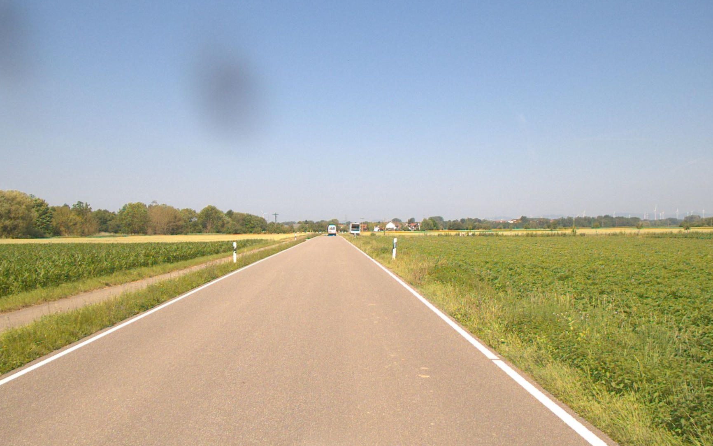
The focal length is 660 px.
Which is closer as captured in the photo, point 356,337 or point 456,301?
point 356,337

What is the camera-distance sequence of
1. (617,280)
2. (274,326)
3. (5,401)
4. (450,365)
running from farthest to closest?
(617,280) > (274,326) > (450,365) > (5,401)

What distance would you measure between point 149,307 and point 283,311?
331cm

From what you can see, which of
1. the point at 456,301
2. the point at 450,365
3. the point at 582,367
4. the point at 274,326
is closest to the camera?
the point at 582,367

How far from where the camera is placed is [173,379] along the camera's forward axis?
6.90 m

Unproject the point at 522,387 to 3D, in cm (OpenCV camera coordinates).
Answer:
(163, 154, 652)

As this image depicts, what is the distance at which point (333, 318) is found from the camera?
11095mm

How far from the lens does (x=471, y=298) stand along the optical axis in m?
12.3

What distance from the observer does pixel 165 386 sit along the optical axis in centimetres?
665

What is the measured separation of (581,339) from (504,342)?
1.35 meters

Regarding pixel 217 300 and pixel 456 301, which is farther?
pixel 217 300

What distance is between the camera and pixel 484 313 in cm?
1053

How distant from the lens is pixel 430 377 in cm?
684

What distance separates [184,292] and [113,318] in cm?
532

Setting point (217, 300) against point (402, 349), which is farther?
point (217, 300)

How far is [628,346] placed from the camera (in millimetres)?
7838

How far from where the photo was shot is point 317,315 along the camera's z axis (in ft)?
37.6

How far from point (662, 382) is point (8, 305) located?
1507 centimetres

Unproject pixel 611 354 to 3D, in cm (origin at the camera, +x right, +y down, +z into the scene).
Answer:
(243, 119, 636)

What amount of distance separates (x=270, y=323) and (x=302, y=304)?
253 centimetres

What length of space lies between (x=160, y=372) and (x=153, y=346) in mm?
1780

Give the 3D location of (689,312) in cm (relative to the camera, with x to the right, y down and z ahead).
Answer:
(584, 149, 1170)

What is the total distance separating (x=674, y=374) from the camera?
552 centimetres
